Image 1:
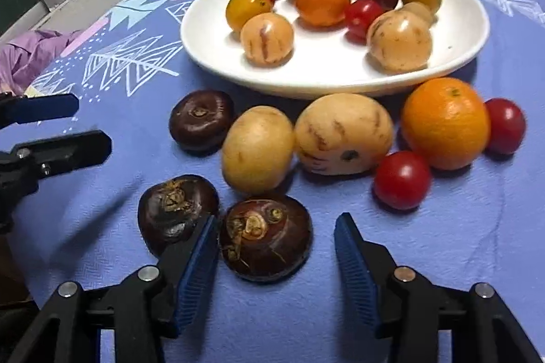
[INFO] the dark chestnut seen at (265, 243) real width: 0.039 m.
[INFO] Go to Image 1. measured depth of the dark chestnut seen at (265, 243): 0.106 m.
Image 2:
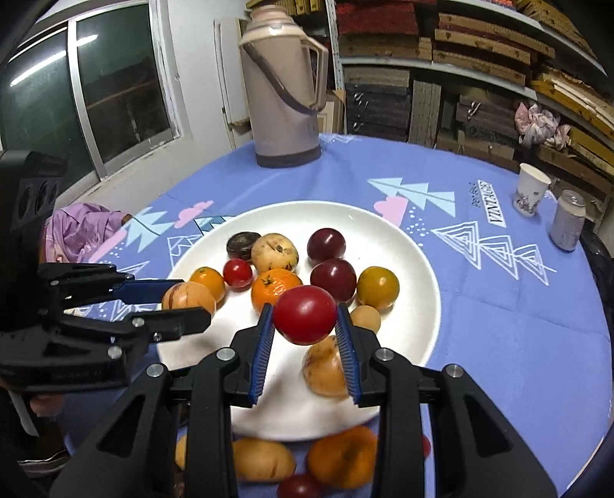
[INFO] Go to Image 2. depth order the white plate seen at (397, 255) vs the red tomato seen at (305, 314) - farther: The white plate.
